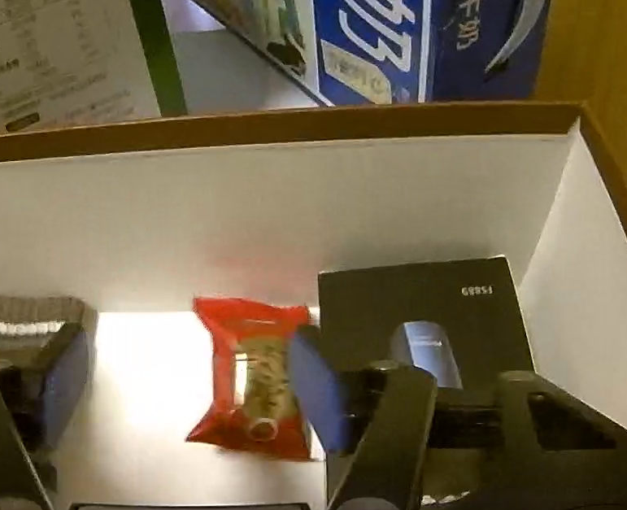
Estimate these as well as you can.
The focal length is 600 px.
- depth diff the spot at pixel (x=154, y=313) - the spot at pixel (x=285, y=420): 38mm
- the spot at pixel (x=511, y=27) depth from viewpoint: 262mm
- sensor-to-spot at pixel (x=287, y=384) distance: 244mm
